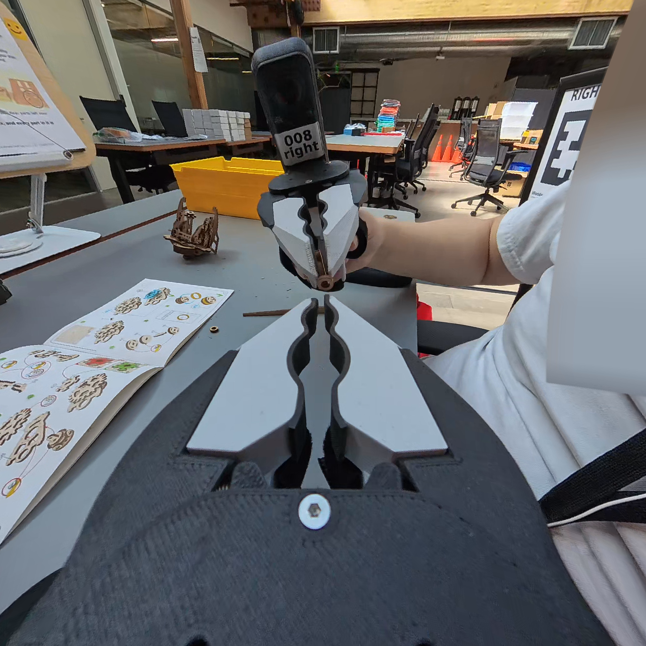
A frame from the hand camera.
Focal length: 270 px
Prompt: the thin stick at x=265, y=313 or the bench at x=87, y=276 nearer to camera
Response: The thin stick is nearer the lens.

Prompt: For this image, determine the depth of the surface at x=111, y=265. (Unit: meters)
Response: It's 0.435 meters away.

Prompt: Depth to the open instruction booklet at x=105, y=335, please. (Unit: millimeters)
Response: Approximately 294 millimeters.

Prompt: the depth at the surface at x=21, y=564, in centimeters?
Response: It's roughly 14.8 centimeters from the lens.

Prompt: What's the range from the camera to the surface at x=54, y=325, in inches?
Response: The camera is 12.3 inches from the surface at x=54, y=325.

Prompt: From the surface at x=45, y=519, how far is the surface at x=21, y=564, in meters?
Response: That's roughly 0.021 meters.

